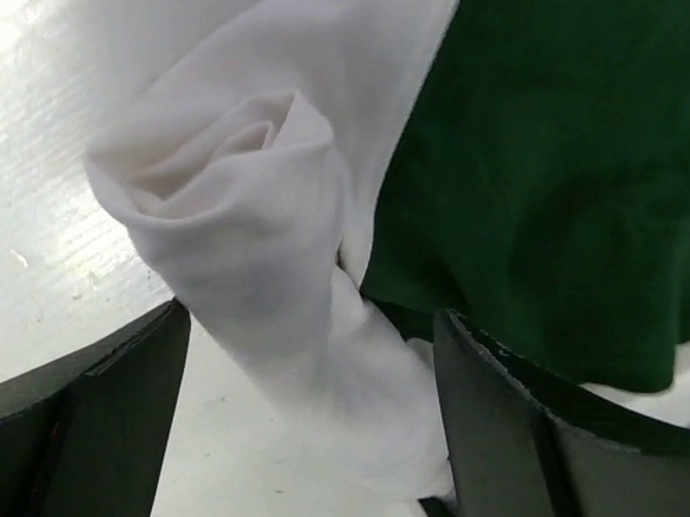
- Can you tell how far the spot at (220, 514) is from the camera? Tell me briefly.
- It's 28.0 cm away.
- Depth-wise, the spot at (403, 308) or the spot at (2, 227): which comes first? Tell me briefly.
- The nearer one is the spot at (2, 227).
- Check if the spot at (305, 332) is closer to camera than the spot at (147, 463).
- No
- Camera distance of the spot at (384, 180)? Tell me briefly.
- 18.9 cm from the camera.
